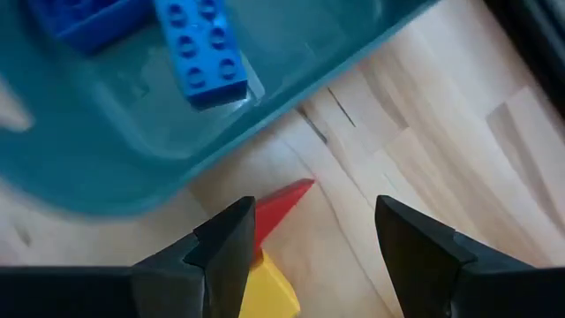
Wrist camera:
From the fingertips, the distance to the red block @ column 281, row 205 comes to 1.1 inches.
